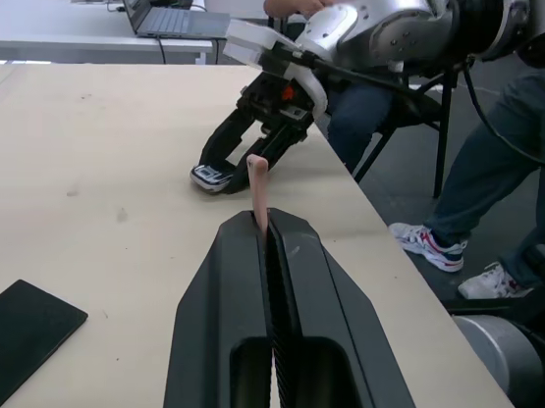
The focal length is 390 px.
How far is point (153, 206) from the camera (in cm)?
31.1
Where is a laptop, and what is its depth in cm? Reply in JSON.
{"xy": [153, 22], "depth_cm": 102.9}
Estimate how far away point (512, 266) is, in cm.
116.6
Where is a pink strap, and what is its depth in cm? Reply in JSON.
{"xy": [257, 164], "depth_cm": 9.0}
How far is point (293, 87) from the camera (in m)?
0.310
